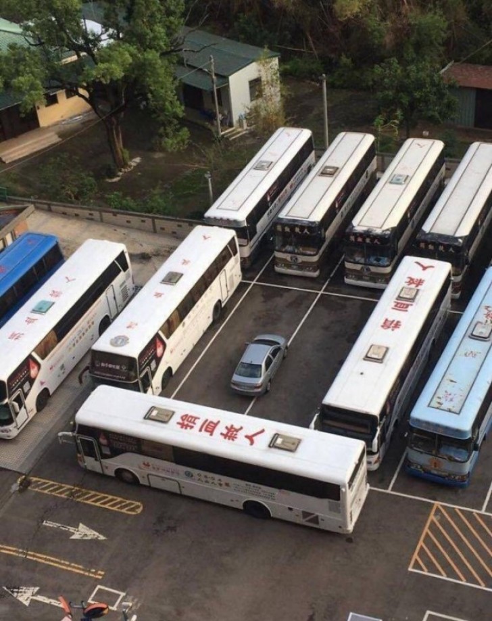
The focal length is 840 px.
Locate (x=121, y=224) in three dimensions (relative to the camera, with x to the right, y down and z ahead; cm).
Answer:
(-653, -450, 4397)

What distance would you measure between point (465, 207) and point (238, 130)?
2097cm

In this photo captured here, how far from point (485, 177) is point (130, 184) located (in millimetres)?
20736

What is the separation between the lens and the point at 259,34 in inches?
2468

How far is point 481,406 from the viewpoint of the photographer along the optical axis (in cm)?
2658

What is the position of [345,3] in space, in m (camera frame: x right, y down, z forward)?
(6.83, -21.05, 57.25)

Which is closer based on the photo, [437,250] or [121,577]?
[121,577]

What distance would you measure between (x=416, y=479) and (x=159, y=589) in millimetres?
9203

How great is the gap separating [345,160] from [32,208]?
1594 centimetres

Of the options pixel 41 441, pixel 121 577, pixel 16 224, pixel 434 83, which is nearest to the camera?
pixel 121 577

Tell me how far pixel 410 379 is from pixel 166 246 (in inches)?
649

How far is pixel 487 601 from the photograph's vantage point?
24.0 m

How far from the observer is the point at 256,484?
26.2 metres

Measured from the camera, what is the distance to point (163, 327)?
32031 millimetres

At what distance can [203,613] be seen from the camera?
2453 cm

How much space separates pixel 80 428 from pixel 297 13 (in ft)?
141

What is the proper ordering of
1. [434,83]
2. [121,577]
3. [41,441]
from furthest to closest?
[434,83] > [41,441] > [121,577]

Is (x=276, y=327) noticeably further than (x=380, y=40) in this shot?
No

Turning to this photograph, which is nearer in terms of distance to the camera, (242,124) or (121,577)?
(121,577)

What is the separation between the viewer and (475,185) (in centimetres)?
3809

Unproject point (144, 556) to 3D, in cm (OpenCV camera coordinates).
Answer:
(-322, 778, 2645)

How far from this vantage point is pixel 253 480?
1029 inches

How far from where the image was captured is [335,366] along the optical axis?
109ft
